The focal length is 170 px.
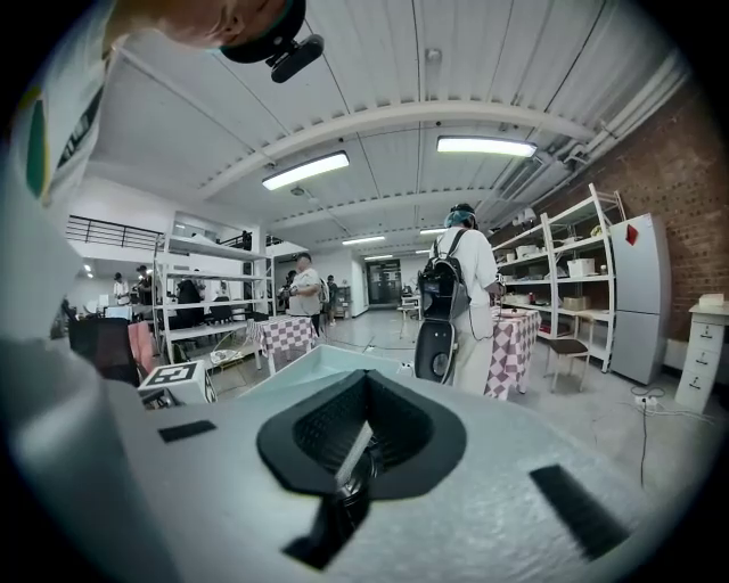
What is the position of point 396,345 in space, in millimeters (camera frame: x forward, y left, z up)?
(3147, -554, -1141)

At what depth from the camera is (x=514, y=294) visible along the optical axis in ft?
9.92

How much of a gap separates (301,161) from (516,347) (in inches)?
124.90

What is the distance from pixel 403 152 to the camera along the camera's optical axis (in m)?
2.08

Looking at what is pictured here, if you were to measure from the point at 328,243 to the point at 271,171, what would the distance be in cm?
338.7

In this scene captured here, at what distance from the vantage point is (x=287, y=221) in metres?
3.92

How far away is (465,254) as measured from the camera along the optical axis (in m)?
1.00

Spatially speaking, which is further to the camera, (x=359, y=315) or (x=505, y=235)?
(x=359, y=315)

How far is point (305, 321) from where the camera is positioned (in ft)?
6.65

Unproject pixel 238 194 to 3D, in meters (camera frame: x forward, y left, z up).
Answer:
(2.478, 2.366, 1.683)

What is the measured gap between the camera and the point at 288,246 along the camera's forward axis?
556.0 cm

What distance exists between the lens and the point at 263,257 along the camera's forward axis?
3.38 metres

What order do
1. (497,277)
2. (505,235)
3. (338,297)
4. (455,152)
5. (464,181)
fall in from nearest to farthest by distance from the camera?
(497,277) < (455,152) < (464,181) < (505,235) < (338,297)

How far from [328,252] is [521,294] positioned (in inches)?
217.74

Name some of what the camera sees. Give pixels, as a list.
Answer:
- backpack (463,285)

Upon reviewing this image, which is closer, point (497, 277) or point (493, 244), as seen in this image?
point (497, 277)

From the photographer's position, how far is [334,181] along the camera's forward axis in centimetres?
272.3

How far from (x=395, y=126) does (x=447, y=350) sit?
7.972 ft
